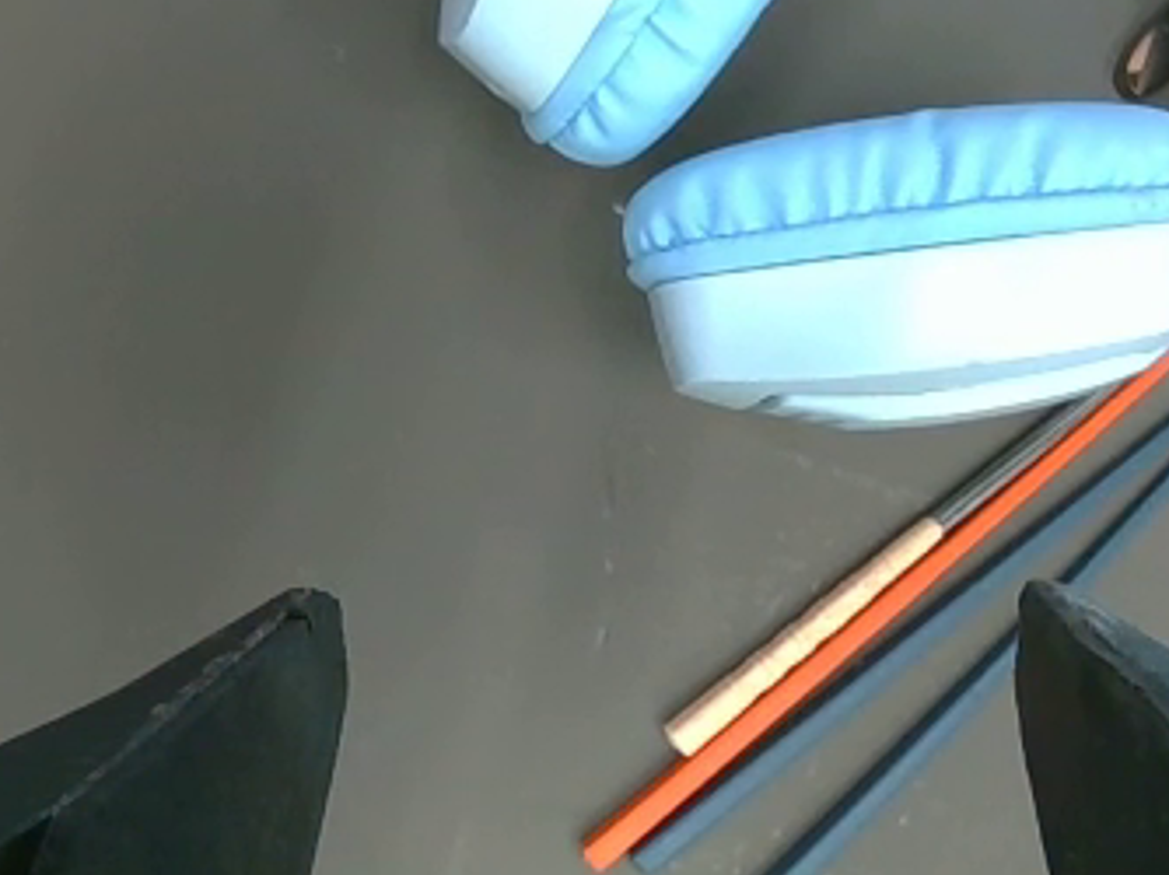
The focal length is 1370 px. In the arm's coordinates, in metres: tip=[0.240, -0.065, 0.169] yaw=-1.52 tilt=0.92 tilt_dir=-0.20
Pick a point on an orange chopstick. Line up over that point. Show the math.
Orange chopstick: pixel (684, 782)
Spot straight below the gripper: (467, 537)
Error right in the image ≈ 0.048 m
Error up in the image ≈ -0.056 m
Image right, in the arm's axes = (cos(yaw), sin(yaw)) = (cos(-1.52), sin(-1.52)) = (0.051, -0.999)
Image up, in the arm's axes = (-sin(yaw), cos(yaw)) = (0.999, 0.051)
Move = error right · image right + error up · image up = 0.048 · (0.051, -0.999) + (-0.056) · (0.999, 0.051) = (-0.053, -0.051) m
New position = tip + move = (0.240, -0.065) + (-0.053, -0.051) = (0.187, -0.116) m
Length of the move = √((-0.053)² + (-0.051)²) = 0.074 m
Lined up before moving (within 0.02 m)? 0.074 ≥ 0.02, so no
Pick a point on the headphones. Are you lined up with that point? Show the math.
Headphones: pixel (939, 264)
Spot straight below the gripper: (467, 537)
Error right in the image ≈ 0.067 m
Error up in the image ≈ 0.050 m
Image right, in the arm's axes = (cos(yaw), sin(yaw)) = (cos(-1.52), sin(-1.52)) = (0.051, -0.999)
Image up, in the arm's axes = (-sin(yaw), cos(yaw)) = (0.999, 0.051)
Move = error right · image right + error up · image up = 0.067 · (0.051, -0.999) + 0.050 · (0.999, 0.051) = (0.053, -0.064) m
New position = tip + move = (0.240, -0.065) + (0.053, -0.064) = (0.293, -0.129) m
Length of the move = √(0.053² + (-0.064)²) = 0.083 m
Lined up (within 0.02 m)? 0.083 ≥ 0.02, so no
